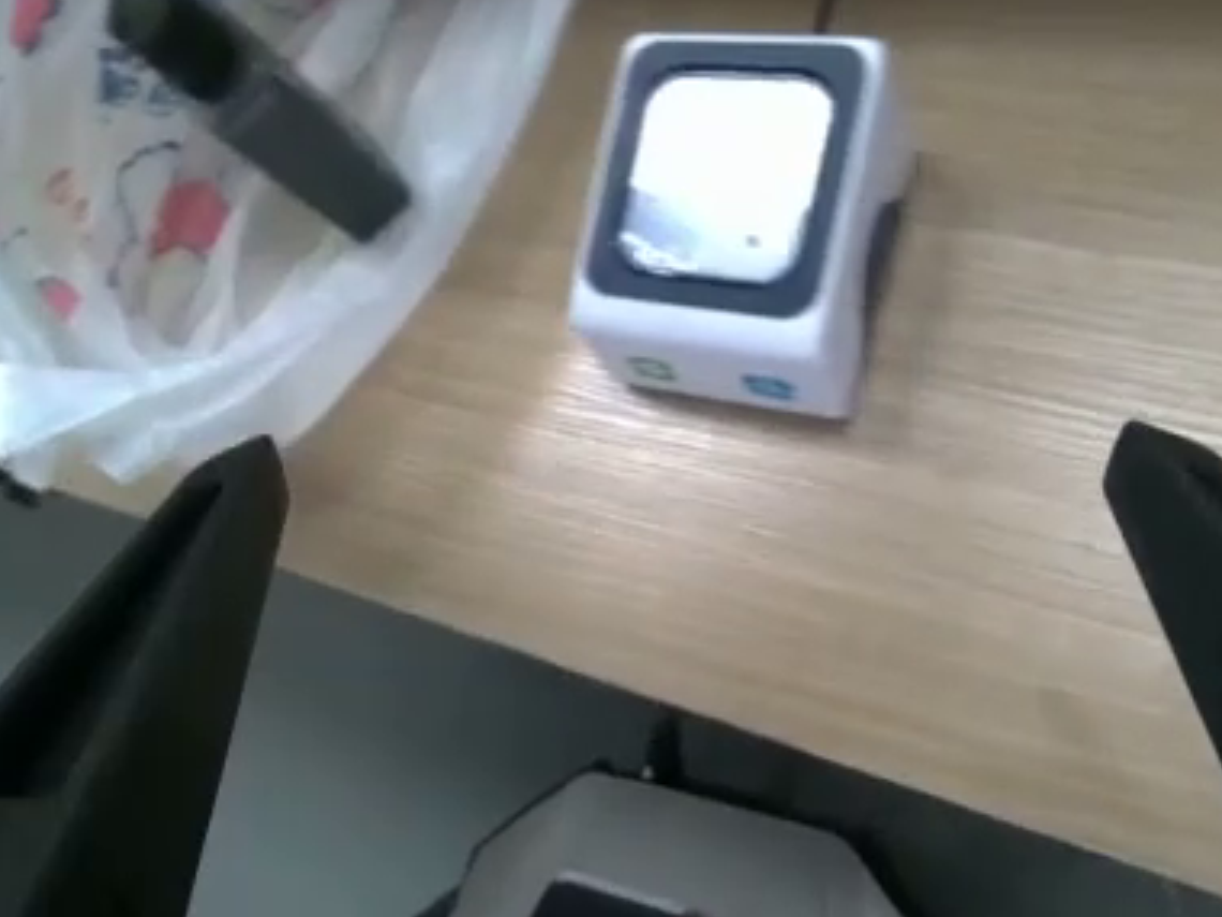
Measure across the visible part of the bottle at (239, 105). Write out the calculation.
True size ≈ 3.8 cm
Edges: (214, 133), (281, 60)
Size in pixels = √((281 - 214)² + (133 - 60)²) = 99 px
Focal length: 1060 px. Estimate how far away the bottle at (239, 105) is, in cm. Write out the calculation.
Depth = focal length × true size / size in pixels = 1060 × 3.8 / 99 = 40.7 cm
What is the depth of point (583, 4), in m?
0.466
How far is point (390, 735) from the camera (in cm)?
126.0
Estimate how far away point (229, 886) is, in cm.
129.6
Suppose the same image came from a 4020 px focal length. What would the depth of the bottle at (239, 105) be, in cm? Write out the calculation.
Depth = focal length × true size / size in pixels = 4020 × 3.8 / 99 = 154.3 cm
